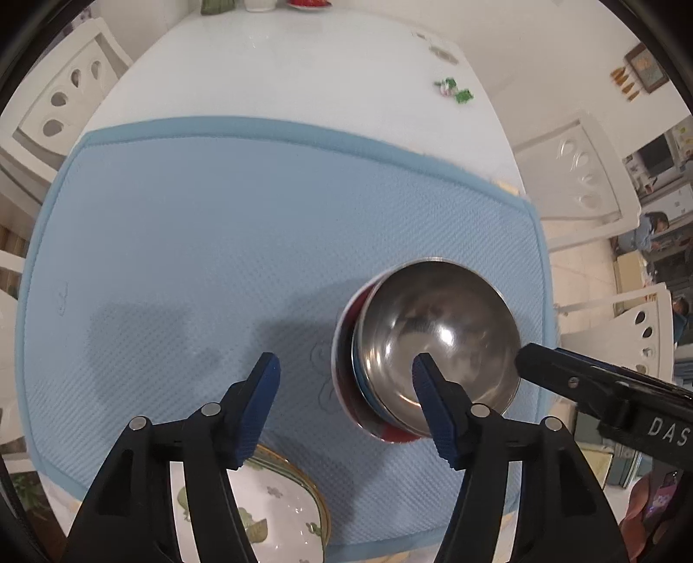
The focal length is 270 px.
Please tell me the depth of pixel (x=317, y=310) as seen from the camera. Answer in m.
approx. 0.22 metres

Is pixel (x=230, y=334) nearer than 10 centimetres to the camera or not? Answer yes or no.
no

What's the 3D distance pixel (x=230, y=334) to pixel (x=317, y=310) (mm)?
approx. 77 millimetres

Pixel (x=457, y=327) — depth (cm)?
approx. 16 centimetres

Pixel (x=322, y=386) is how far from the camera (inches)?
approx. 8 inches

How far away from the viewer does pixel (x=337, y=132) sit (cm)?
approx. 27 centimetres

